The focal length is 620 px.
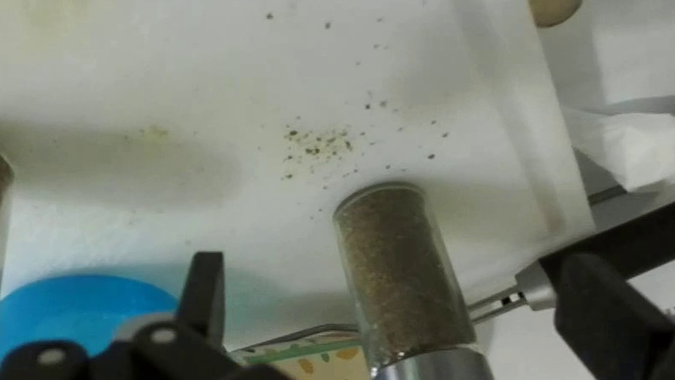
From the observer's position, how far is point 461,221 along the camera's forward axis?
0.30 metres

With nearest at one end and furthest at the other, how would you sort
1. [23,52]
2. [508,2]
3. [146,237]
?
[23,52] < [508,2] < [146,237]

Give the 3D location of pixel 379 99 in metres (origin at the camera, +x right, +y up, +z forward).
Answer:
(0.014, 0.032, 0.224)

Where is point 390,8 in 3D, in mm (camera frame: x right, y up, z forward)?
(16, 55, 194)

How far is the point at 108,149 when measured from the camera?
0.21 m

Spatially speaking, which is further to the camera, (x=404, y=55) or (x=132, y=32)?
(x=404, y=55)

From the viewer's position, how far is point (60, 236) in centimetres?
25.2

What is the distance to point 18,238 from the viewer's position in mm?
248

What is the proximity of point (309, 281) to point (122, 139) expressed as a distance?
0.14 m

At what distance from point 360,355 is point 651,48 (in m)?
0.20

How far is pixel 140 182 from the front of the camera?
0.23m

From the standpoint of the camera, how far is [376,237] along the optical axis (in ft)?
0.83

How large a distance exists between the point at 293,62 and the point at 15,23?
0.273 ft

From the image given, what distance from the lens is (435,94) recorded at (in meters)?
0.23

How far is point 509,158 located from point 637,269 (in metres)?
0.11

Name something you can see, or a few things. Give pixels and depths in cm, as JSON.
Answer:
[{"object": "black tool handle", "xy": [662, 232], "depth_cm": 32.5}]

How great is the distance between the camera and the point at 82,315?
0.26 meters

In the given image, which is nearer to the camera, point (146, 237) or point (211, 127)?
point (211, 127)
